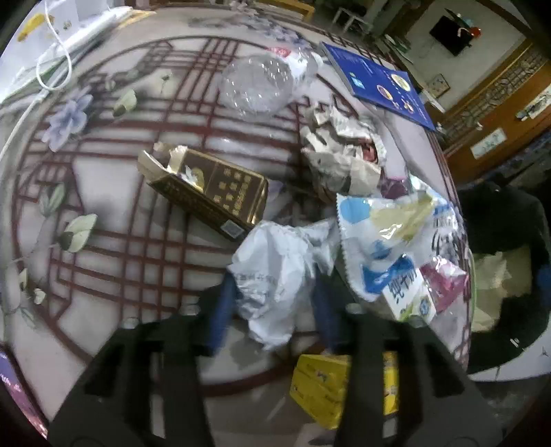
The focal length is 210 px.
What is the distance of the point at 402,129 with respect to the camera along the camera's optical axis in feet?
0.935

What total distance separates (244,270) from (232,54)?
278mm

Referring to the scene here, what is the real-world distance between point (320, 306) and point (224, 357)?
8.5cm

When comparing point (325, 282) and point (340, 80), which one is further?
point (340, 80)

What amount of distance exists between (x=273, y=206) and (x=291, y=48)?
298 millimetres

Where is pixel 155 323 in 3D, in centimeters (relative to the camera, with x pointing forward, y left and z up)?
(6.9, 4.9, -4.4)

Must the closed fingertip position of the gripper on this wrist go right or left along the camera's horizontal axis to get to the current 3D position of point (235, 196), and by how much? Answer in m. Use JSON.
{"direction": "left", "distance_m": 0.025}

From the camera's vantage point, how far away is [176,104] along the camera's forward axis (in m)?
0.171

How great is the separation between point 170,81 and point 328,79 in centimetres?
22.0

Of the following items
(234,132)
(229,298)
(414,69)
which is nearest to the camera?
(229,298)

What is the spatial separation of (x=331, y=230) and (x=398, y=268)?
0.051 meters

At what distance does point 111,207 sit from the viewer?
0.412 feet

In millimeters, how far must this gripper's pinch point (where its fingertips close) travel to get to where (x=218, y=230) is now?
47

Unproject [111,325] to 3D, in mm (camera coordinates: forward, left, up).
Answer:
(99, 113, -76)

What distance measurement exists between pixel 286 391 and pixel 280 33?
0.512 m

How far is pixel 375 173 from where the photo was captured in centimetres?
13.5

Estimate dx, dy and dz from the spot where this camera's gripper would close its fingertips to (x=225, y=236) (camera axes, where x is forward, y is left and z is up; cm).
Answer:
(1.5, 3.4, 2.1)

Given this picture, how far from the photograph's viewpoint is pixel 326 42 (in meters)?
0.339

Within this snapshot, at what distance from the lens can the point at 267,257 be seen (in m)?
0.104

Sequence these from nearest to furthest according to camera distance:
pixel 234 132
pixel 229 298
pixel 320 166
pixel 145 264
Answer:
pixel 229 298
pixel 145 264
pixel 320 166
pixel 234 132

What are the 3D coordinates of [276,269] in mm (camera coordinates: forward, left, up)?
(98, -1, -25)

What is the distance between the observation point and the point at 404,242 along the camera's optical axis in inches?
4.14

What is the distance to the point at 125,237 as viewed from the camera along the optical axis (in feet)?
0.405

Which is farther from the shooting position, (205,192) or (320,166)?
(320,166)

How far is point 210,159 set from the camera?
13.6 cm

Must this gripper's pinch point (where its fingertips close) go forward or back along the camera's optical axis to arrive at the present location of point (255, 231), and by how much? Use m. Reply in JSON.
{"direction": "back", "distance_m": 0.024}

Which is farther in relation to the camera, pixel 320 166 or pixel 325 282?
pixel 320 166
